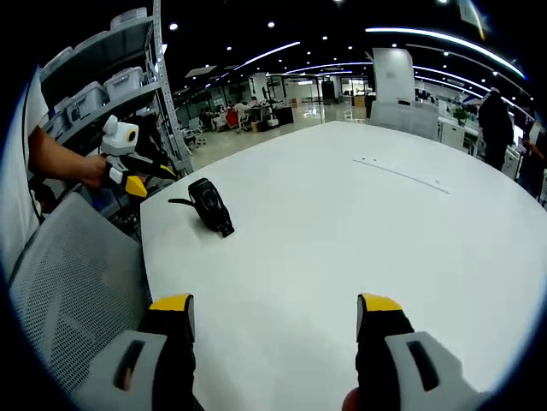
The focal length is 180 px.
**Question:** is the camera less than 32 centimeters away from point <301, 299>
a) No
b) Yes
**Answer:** b) Yes

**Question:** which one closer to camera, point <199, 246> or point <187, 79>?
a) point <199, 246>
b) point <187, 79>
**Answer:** a) point <199, 246>

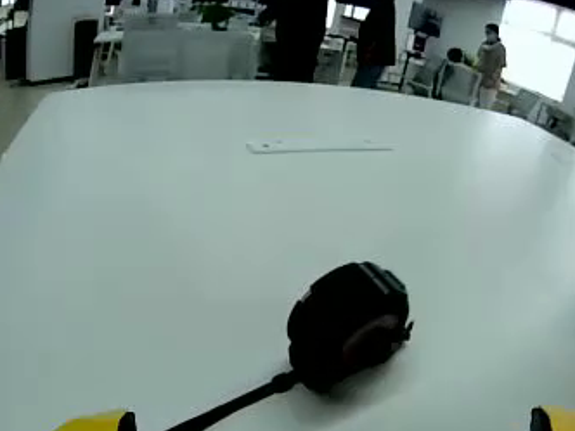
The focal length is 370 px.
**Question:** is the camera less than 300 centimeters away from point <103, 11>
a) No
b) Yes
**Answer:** a) No

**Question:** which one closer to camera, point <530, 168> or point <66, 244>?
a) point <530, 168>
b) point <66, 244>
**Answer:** b) point <66, 244>

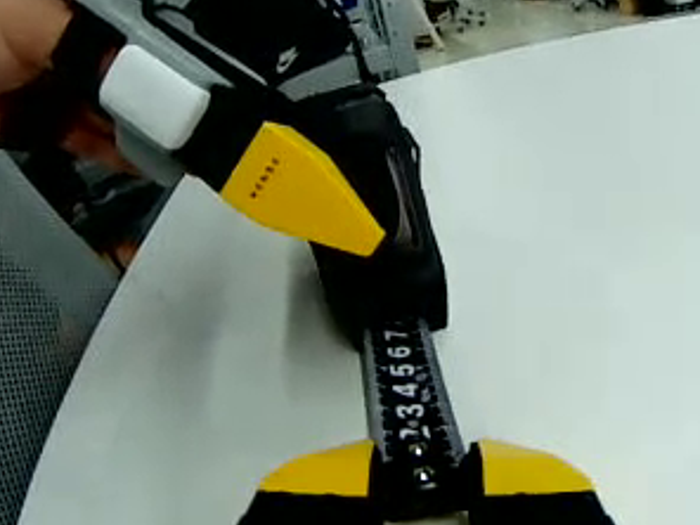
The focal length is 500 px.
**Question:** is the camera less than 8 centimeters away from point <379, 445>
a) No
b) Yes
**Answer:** a) No

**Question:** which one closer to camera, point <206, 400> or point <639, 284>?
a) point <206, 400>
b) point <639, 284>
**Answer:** b) point <639, 284>

